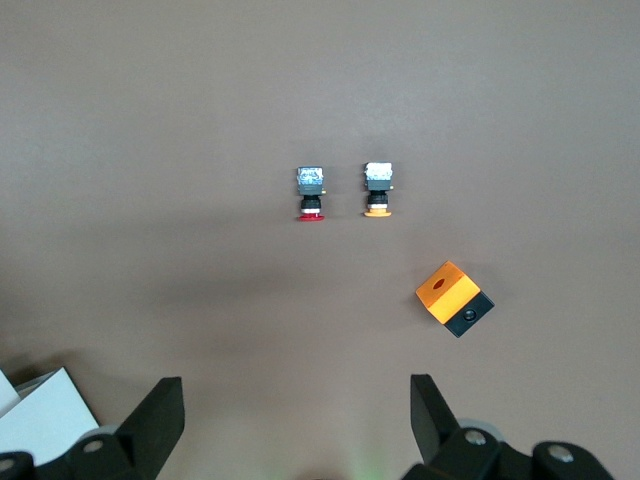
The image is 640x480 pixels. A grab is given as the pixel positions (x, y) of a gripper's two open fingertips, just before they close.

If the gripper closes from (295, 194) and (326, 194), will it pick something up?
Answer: Yes

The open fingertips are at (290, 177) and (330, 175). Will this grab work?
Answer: Yes

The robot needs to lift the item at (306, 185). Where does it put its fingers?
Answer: [[293, 193], [328, 192]]

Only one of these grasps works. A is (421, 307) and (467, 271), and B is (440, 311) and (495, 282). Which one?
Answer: A

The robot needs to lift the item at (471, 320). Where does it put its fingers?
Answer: [[429, 316], [480, 283]]

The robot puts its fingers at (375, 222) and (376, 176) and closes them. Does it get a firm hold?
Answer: No

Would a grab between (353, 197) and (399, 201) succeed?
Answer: Yes

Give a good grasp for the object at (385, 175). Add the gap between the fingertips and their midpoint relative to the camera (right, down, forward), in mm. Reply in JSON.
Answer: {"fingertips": [[359, 188], [396, 188]], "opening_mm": 54, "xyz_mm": [80, -77, 564]}

